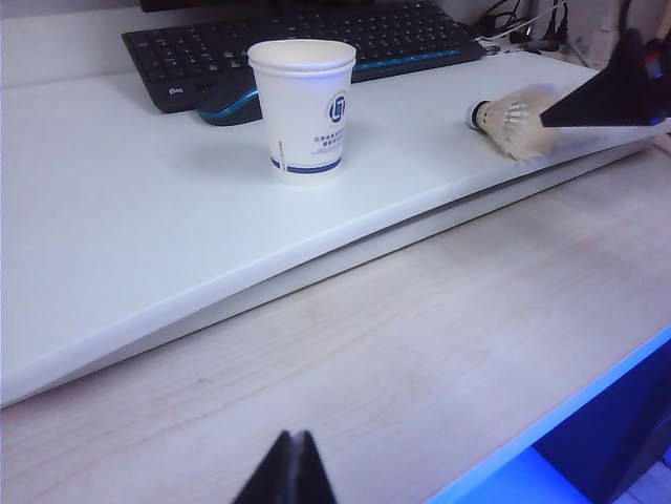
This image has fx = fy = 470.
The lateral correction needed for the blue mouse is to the left.
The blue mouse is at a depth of 0.44 m.
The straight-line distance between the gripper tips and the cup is 0.26 m.
